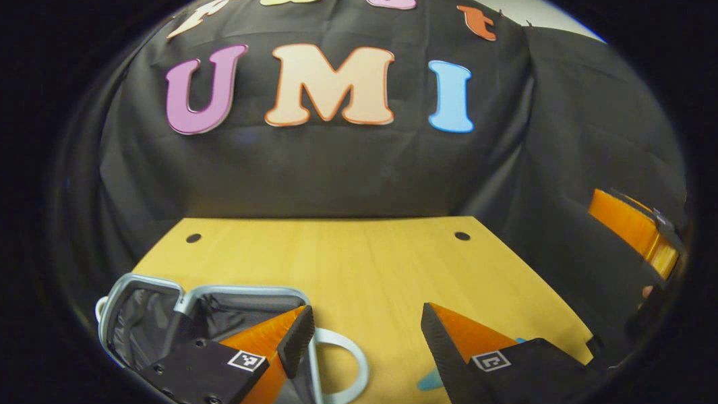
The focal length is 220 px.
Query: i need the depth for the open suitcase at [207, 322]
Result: ~24.9 cm
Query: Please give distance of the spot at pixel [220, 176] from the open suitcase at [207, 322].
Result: ~46.3 cm
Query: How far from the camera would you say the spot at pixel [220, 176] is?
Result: ~54.8 cm
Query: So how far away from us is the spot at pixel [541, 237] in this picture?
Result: ~56.9 cm
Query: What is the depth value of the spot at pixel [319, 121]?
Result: ~53.2 cm
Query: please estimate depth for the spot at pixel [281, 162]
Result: ~56.6 cm
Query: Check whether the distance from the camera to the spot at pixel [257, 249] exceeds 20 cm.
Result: yes
